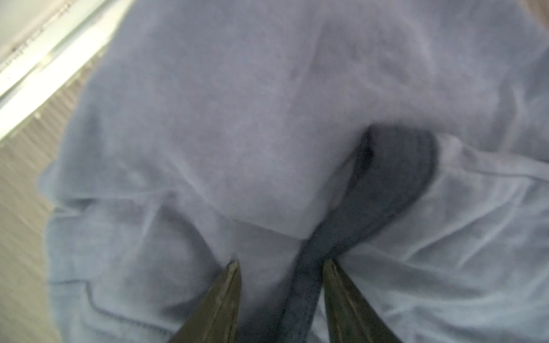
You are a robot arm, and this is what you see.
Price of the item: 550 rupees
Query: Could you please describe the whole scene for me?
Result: A crumpled piece of soft, grey-blue fabric with a darker band fills most of the view. It lies on a brownish surface, with a pale strip visible in the upper left corner. Two dark gripper fingers reach in from the bottom edge.
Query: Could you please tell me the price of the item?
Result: The price of the item is 550 rupees.
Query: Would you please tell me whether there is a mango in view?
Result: No, there is no mango in view.
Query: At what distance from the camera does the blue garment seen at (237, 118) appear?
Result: 8 centimeters
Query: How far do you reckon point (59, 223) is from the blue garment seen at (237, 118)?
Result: 9 centimeters
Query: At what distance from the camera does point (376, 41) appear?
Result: 9 centimeters
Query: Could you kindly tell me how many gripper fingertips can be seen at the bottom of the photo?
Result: Two fingertips.
